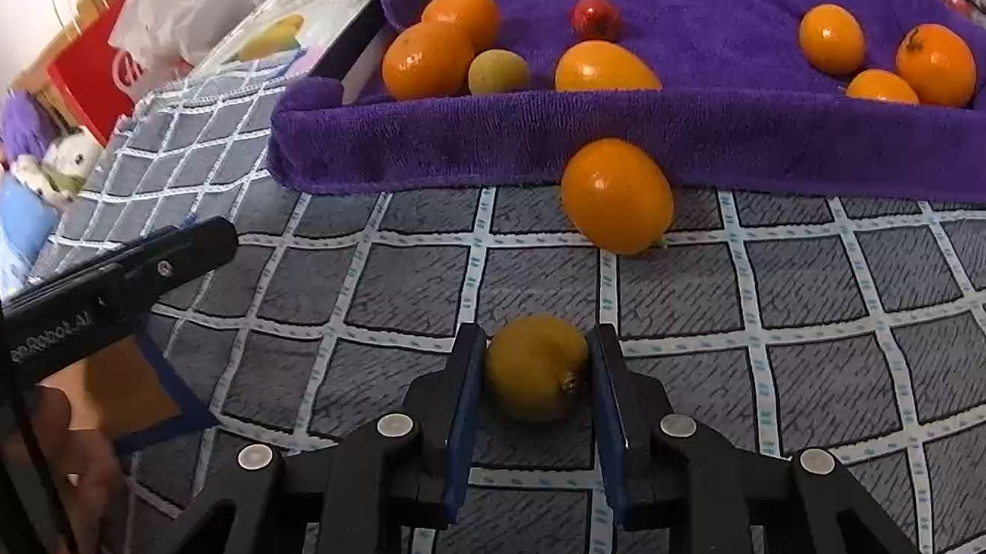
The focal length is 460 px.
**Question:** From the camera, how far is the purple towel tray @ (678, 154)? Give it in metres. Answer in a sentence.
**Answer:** The purple towel tray @ (678, 154) lies at roughly 0.142 metres from the camera.

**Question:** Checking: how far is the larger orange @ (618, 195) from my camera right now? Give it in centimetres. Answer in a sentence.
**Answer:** The distance from the camera to the larger orange @ (618, 195) is 12.9 centimetres.

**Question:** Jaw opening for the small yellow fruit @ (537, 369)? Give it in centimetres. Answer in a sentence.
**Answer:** In reality, the small yellow fruit @ (537, 369) is 2.3 centimetres wide.

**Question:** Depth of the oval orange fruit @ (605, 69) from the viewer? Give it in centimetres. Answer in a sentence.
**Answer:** The oval orange fruit @ (605, 69) lies at roughly 15.6 centimetres from the camera.

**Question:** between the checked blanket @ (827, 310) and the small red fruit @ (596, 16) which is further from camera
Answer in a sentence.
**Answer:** As for the checked blanket @ (827, 310) and the small red fruit @ (596, 16), the farther away is the small red fruit.

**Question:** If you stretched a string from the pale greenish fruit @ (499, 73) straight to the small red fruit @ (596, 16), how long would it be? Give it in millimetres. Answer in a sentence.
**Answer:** A straight line from the pale greenish fruit @ (499, 73) to the small red fruit @ (596, 16) would be 58 millimetres long.

